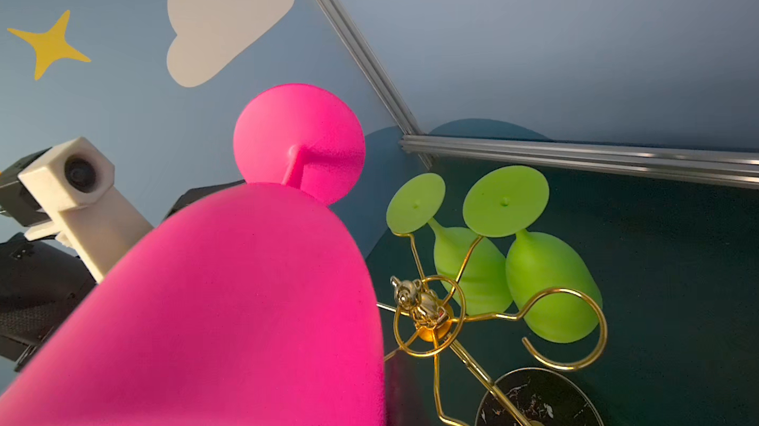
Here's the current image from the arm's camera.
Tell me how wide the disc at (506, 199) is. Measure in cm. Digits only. 7
